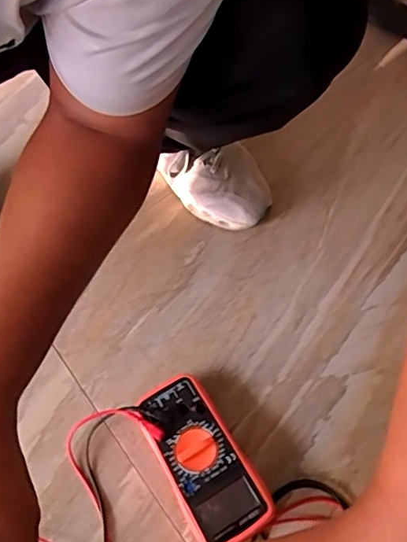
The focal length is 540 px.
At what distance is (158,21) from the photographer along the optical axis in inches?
9.94

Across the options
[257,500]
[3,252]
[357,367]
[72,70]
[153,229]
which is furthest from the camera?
[153,229]

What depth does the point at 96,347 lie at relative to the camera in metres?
0.647

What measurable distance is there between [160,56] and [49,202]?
120 mm

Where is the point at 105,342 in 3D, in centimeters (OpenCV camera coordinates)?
(-11.7, 8.6, 65.0)

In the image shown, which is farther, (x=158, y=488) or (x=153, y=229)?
(x=153, y=229)

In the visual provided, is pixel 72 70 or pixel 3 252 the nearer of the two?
pixel 72 70

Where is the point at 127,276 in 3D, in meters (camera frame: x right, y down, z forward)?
(-0.096, 0.007, 0.678)

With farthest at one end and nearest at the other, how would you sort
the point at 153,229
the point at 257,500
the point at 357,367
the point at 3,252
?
the point at 153,229 → the point at 357,367 → the point at 257,500 → the point at 3,252

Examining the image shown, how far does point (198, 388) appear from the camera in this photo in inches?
23.32

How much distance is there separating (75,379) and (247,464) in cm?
22.0

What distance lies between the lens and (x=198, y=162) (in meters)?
0.657

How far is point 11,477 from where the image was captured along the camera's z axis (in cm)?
30.4

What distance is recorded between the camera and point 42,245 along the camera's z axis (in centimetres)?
33.8

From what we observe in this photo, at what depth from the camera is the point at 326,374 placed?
2.059 ft

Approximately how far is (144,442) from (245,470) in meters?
0.121

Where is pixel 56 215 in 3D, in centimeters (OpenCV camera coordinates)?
(-9.2, -3.5, 33.8)

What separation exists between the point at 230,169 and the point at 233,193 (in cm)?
3.1

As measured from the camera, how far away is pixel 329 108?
0.759 metres

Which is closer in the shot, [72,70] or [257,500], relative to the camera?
[72,70]

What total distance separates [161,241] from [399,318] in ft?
0.995

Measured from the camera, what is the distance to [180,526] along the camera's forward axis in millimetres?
573

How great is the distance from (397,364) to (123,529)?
1.139 ft
